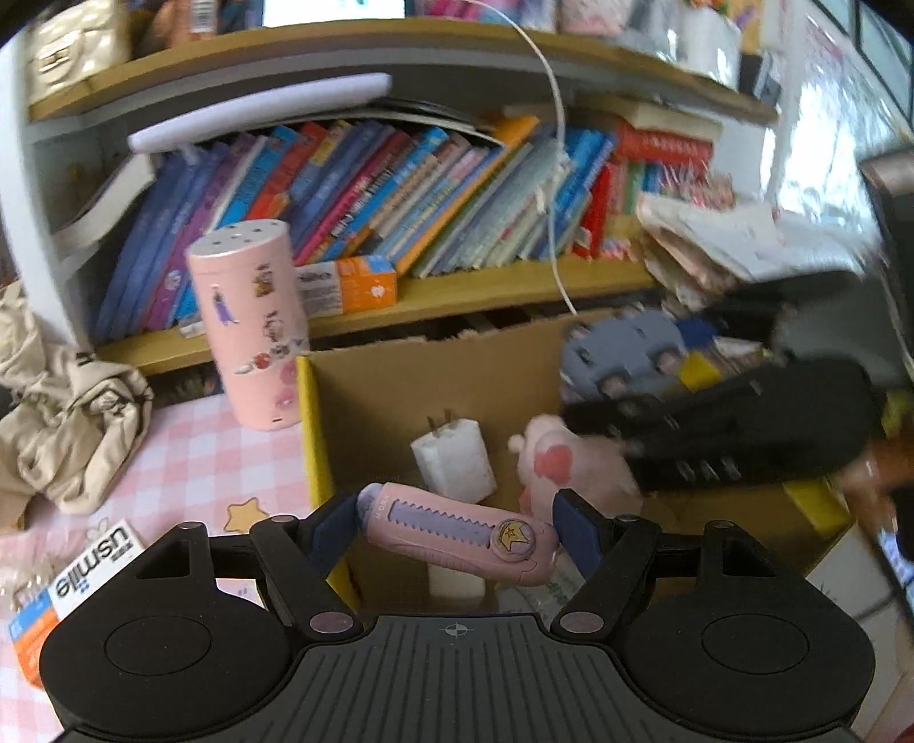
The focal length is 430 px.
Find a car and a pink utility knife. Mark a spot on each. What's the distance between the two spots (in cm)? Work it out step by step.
Car: pixel (623, 355), depth ≈ 18.4 cm
Pink utility knife: pixel (457, 532), depth ≈ 13.6 cm
Difference across the image ≈ 9.8 cm
Depth difference = 18.4 − 13.6 = 4.8 cm
Straight-line distance = √(difference across the image² + depth difference²) = √(9.8² + 4.8²) = 10.9 cm
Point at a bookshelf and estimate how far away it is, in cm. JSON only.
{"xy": [457, 298], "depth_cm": 45.6}
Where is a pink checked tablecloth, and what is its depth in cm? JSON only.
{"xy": [189, 458], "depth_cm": 31.6}
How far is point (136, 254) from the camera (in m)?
0.34
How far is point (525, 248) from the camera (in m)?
0.52
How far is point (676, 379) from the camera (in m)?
0.18
